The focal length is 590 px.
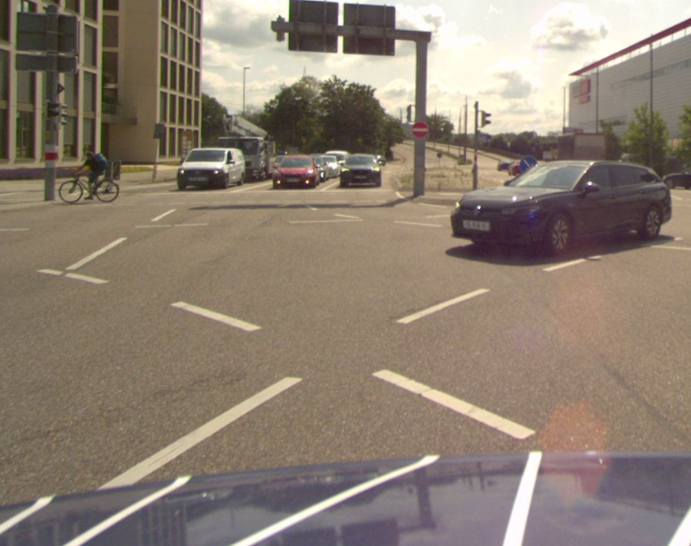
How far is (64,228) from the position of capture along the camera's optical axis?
15.2 metres

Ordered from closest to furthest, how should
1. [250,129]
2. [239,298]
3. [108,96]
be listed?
1. [239,298]
2. [250,129]
3. [108,96]

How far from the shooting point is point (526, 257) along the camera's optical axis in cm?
914

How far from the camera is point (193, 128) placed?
248 ft

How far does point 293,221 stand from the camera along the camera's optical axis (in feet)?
49.5

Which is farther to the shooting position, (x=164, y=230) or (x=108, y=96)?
(x=108, y=96)

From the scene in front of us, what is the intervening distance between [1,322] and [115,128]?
62.6m

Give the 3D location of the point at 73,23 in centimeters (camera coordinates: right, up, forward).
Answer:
(-843, 827, 2179)

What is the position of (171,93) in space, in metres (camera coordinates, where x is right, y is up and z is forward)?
(-17.06, 18.86, 67.67)

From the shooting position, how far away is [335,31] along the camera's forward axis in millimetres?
20046

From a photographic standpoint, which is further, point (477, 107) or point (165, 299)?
point (477, 107)

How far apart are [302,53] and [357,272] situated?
1461 centimetres

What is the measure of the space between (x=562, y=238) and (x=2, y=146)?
1642 inches

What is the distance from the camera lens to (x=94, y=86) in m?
52.2

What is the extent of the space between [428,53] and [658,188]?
12.0m

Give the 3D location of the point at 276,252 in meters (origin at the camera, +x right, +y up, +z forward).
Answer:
(-0.98, 0.37, 10.57)

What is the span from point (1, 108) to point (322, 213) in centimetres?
3207

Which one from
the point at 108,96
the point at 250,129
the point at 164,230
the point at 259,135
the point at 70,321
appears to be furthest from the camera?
the point at 108,96

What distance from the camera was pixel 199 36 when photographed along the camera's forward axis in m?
75.3

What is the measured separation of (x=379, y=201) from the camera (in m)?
20.2

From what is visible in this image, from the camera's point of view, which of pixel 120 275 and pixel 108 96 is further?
pixel 108 96

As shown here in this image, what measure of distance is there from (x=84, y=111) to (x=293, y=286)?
47786 millimetres

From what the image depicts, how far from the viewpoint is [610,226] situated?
9.29 metres
